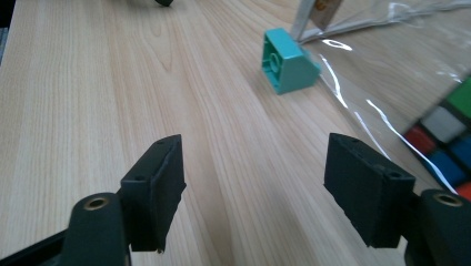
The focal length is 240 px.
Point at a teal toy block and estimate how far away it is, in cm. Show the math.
Location: (291, 71)
Edge pixels: (268, 30), (303, 88)
Apparent span = √((303 − 268)² + (88 − 30)²) = 68 px
Physical span ≈ 4.6 cm
Depth = focal length × physical span ÷ apparent span = 240 × 4.6 ÷ 68 = 16.2 cm
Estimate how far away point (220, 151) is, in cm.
14.6
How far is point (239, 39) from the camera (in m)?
0.21
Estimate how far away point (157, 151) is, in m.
0.08
